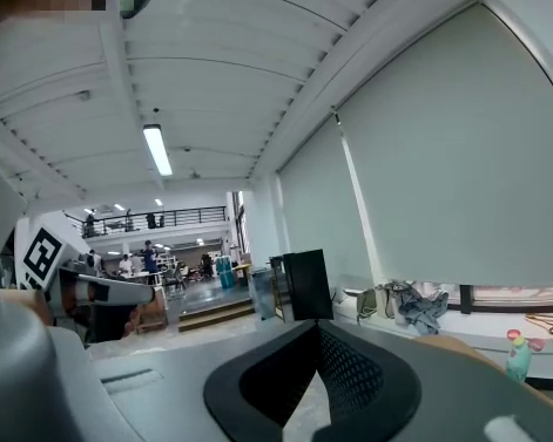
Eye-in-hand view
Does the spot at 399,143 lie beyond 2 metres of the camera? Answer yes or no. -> no
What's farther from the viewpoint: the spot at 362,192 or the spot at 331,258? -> the spot at 331,258
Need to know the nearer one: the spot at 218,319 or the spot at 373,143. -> the spot at 373,143
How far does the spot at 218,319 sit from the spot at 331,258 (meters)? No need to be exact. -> approximately 2.4 metres
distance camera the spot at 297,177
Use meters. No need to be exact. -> approximately 2.7 metres
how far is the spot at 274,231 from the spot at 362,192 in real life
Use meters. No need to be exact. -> approximately 2.0 metres
